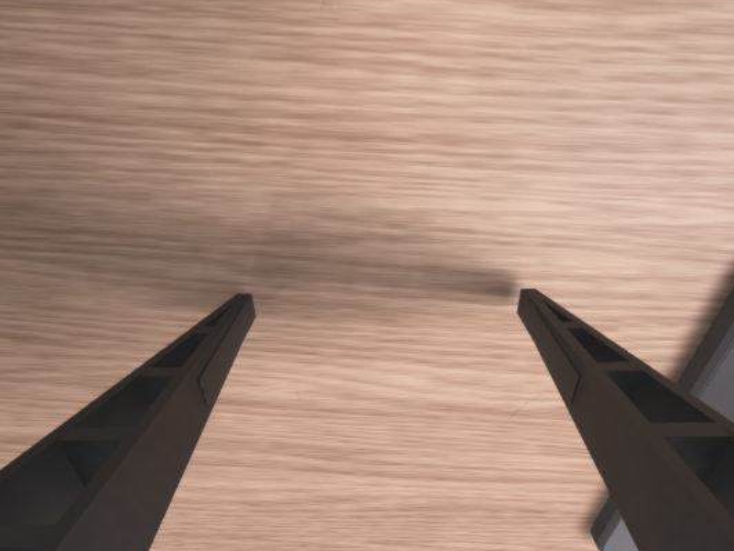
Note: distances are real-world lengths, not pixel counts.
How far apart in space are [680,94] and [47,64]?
151 mm

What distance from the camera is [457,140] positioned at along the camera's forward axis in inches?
3.58

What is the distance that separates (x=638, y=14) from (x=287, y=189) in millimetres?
91

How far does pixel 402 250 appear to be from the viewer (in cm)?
10.6

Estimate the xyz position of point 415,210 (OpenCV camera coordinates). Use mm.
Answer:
(14, -18, 100)

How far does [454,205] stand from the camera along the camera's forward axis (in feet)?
0.324

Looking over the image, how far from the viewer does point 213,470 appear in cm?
15.3

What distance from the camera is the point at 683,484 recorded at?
5.0cm

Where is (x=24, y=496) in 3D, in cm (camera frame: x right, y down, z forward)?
(-5.2, 3.3, 5.8)

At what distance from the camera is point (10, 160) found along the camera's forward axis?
97 millimetres

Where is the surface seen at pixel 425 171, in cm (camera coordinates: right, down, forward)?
(1.5, -2.7, 9.5)

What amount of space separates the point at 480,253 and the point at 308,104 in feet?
0.202

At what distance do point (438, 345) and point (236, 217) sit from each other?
7.4 centimetres

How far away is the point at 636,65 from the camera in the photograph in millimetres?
82

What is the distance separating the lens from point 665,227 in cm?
10.0

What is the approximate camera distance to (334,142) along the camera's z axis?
9.2 centimetres
